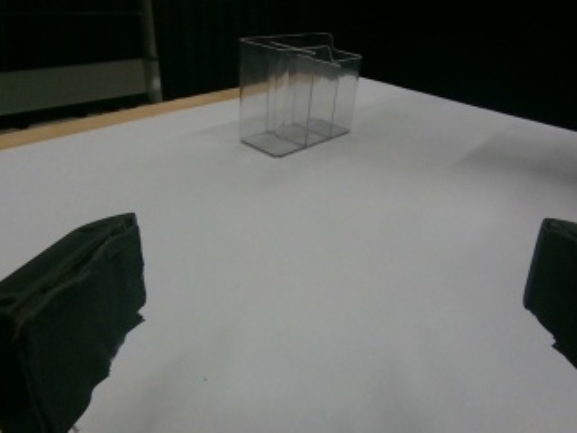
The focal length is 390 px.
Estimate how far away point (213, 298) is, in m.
0.222
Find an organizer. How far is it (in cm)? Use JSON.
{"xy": [298, 76], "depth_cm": 37.0}
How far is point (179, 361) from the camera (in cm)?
18.5
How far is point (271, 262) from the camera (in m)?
0.252
